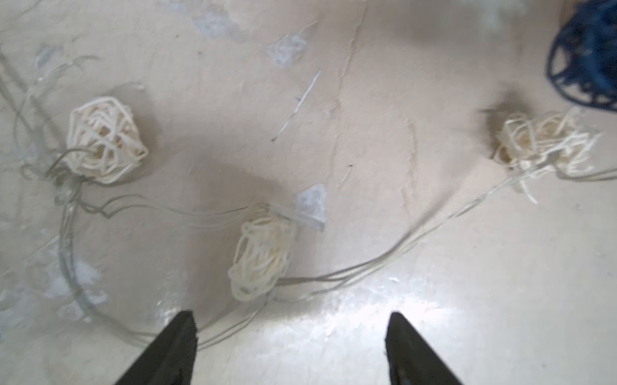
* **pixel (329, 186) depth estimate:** 5.7in
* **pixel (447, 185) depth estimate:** 6.2in
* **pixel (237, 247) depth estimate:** 5.5in
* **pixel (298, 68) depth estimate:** 5.5in
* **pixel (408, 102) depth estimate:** 5.9in
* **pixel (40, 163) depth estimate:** 4.8in
